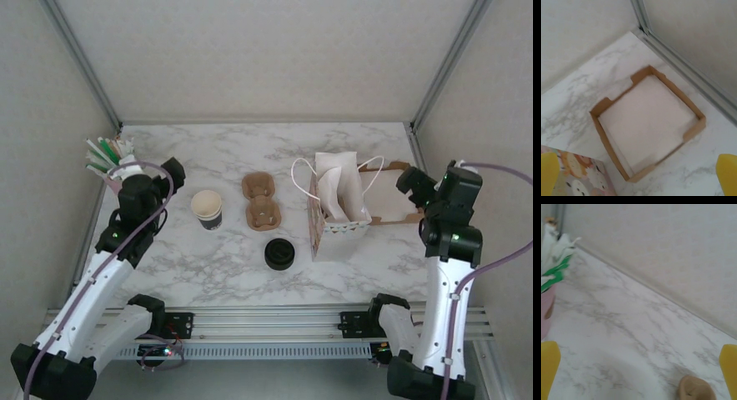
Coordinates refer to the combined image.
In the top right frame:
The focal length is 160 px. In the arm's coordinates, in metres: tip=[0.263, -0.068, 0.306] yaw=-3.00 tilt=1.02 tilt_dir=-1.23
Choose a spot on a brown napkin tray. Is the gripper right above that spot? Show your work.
Brown napkin tray: at (649, 121)
Where the gripper would land: (682, 187)
Error right in the image ≈ -0.059 m
Error up in the image ≈ 0.146 m
Image right, in the arm's axes = (cos(yaw), sin(yaw)) = (cos(-3.00), sin(-3.00)) = (-0.990, -0.141)
Image up, in the arm's axes = (-sin(yaw), cos(yaw)) = (0.141, -0.990)
Move = error right × image right + error up × image up = -0.059 × (-0.990, -0.141) + 0.146 × (0.141, -0.990) = (0.079, -0.136) m
Goal = tip + move = (0.263, -0.068) + (0.079, -0.136) = (0.342, -0.204) m
Length of the move = √(0.079² + (-0.136)²) = 0.157 m
Lined up (within 0.02 m)? 0.157 ≥ 0.02, so no
